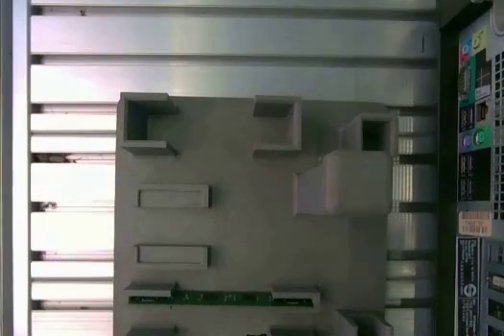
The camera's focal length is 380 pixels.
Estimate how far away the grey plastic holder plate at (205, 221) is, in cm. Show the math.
Real size ≈ 21.5 cm
Edges: (116, 224), (386, 229)
Size in pixels = sqrt((386 - 116)^2 + (229 - 224)^2) = 270 px
Distance = focal length * real size / size in pixels = 380 * 21.5 / 270 = 30.3 cm
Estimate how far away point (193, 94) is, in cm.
30.5
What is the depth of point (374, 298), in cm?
30.4
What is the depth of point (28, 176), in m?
0.304
